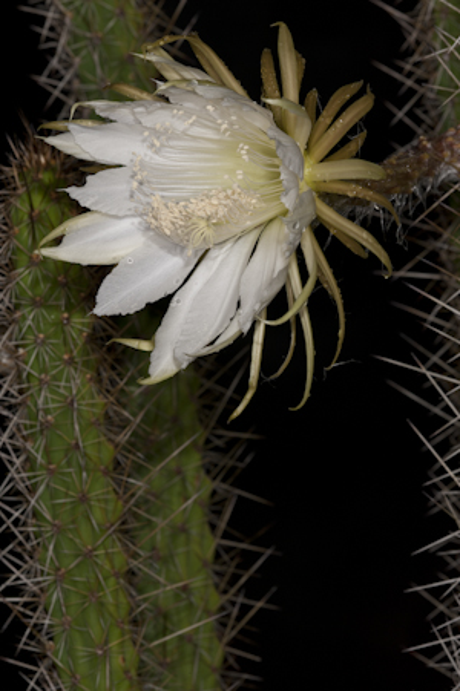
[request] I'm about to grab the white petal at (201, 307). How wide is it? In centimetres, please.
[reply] About 2.1 centimetres.
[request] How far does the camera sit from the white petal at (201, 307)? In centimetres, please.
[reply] About 44.8 centimetres.
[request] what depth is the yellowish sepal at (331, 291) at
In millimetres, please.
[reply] About 442 millimetres.
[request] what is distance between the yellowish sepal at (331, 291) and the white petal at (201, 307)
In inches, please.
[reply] About 1.8 inches.
